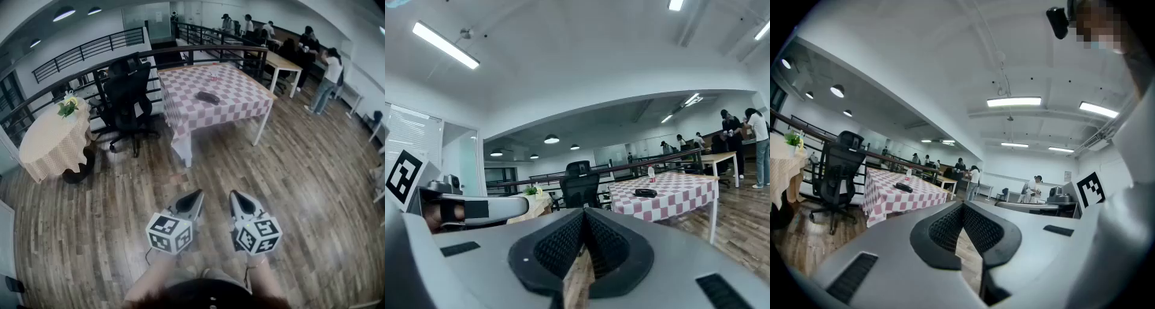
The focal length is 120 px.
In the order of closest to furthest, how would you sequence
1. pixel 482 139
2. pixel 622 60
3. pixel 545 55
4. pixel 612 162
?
1. pixel 622 60
2. pixel 545 55
3. pixel 482 139
4. pixel 612 162

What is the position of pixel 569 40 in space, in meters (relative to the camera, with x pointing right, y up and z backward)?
(-0.213, 2.594, -2.079)

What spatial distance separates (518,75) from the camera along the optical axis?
7.940 ft

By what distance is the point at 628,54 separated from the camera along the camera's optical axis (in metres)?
1.899

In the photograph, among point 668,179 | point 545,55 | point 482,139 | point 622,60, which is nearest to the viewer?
point 668,179

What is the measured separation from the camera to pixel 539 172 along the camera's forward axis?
20.843ft

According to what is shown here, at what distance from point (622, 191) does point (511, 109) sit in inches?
109.62

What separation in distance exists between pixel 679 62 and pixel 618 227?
338.7 cm

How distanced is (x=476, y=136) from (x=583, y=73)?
2.875m

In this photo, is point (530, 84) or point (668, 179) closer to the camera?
point (668, 179)

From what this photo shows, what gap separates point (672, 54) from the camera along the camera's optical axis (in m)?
1.685

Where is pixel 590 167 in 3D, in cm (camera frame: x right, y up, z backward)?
(15.5, -15.8, -146.4)

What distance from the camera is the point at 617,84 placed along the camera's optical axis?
6.371ft

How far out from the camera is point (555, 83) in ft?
7.292

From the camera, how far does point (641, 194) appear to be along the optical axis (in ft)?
2.899

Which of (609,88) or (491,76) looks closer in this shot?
(609,88)

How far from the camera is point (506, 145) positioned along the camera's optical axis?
17.676 ft

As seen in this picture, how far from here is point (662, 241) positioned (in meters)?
0.046

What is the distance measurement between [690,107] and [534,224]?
21.665 ft

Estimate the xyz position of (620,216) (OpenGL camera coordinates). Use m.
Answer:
(0.036, -0.052, -0.090)

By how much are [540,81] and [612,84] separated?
60.05 inches

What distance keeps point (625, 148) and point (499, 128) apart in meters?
5.799

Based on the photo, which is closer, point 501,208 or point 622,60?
point 501,208
